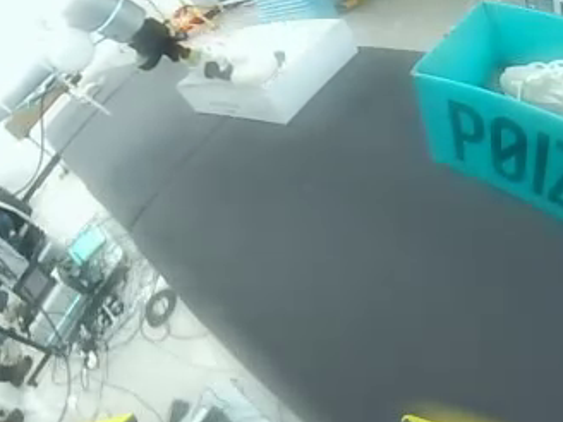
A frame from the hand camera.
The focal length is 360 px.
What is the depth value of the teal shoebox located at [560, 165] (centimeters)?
31.8
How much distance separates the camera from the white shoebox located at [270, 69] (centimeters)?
70.9
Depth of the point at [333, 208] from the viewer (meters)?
0.548
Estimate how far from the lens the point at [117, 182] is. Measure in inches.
38.8
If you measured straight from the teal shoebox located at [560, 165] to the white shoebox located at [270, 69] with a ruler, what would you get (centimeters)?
55.8
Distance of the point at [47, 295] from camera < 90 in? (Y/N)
Y
